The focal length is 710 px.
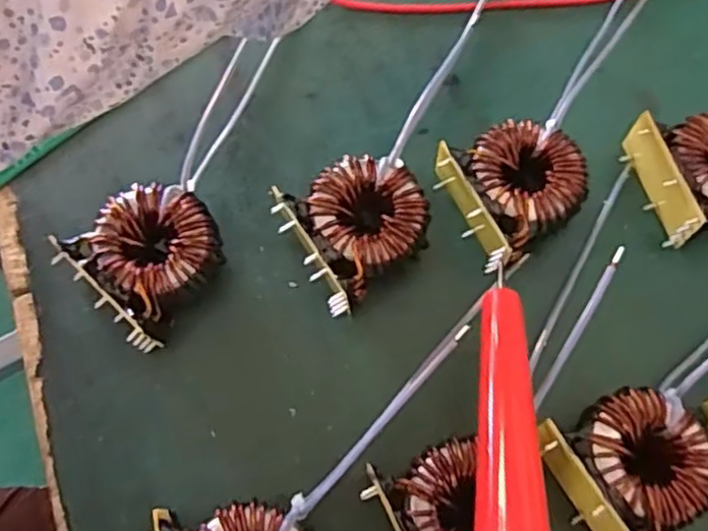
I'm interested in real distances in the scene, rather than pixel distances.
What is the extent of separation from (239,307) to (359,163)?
108 millimetres

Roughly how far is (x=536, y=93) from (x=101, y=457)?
0.348 meters

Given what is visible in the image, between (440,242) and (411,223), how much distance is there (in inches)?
1.63

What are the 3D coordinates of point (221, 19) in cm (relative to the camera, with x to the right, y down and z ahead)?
(-6.4, -11.8, 33.8)

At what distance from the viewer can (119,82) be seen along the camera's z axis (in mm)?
341

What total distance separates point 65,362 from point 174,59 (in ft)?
0.585

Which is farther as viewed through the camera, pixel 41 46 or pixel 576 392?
pixel 576 392

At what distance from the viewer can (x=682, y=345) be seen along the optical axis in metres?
0.404

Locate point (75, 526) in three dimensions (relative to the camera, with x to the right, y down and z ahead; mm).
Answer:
(-141, 132, 357)

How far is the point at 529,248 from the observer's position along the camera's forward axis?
16.66 inches

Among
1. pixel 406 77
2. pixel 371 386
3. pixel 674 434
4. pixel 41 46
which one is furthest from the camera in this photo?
pixel 406 77

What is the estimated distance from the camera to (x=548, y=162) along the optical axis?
40.6 cm

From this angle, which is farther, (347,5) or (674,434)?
(347,5)

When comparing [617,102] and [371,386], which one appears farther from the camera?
[617,102]

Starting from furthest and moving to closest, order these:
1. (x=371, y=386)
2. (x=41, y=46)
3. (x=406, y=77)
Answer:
(x=406, y=77)
(x=371, y=386)
(x=41, y=46)

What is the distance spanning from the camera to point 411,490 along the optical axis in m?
0.340

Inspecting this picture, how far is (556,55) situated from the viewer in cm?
47.8

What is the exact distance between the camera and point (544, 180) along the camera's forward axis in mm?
401

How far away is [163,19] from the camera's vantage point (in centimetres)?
31.8

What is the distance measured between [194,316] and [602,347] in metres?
0.233

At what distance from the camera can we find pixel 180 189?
39.3cm

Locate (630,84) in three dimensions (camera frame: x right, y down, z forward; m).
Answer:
(0.186, -0.122, 0.476)

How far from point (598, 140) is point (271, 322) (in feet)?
0.784
